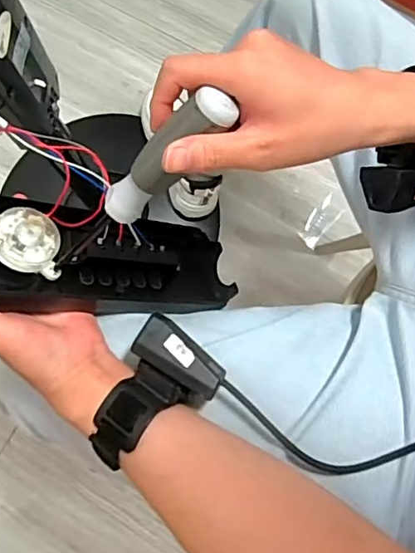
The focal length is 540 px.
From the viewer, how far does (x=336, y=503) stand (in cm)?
37.3

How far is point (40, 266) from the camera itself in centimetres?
41.6

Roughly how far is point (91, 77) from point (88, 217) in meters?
0.731

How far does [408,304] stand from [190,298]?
0.190m

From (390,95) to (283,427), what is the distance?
0.834ft

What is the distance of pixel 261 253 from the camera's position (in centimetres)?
104.0

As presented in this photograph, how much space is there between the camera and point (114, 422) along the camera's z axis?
1.313 feet

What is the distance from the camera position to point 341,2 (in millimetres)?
517

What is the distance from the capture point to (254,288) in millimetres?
1040

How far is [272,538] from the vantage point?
35.2cm

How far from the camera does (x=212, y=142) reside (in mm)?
276

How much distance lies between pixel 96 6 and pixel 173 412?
103.3 centimetres

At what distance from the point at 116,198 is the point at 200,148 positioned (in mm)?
90

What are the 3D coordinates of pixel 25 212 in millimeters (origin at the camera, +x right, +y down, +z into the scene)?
(-142, -53, 424)

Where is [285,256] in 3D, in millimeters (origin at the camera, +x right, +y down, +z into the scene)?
(149, -49, 1043)

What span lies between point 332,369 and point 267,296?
573 millimetres

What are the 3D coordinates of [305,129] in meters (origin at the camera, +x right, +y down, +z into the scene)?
(0.054, -0.081, 0.285)

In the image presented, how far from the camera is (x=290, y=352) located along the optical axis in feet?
1.569
